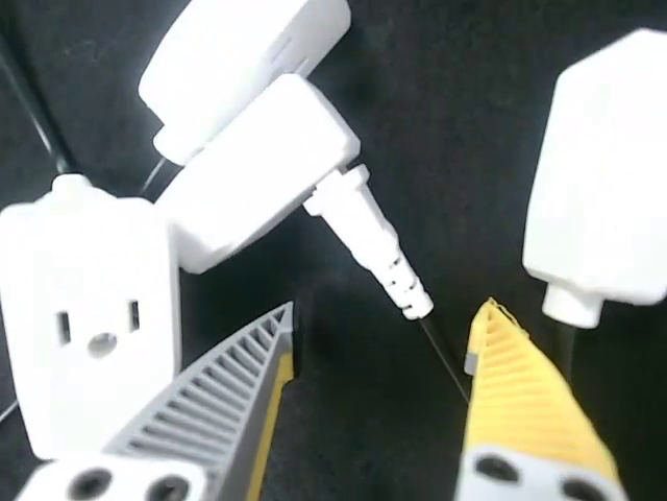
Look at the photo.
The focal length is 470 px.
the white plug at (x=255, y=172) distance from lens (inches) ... 4
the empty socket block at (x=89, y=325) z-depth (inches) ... 3
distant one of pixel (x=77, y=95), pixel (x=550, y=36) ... pixel (x=77, y=95)
